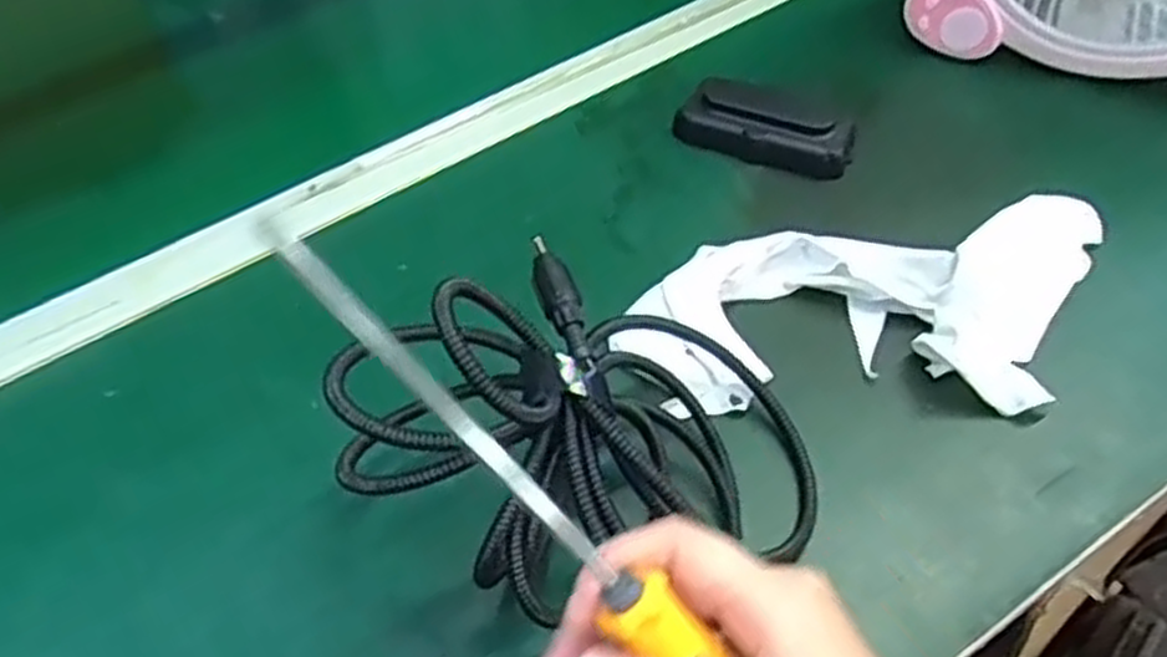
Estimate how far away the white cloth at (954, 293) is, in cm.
50.2
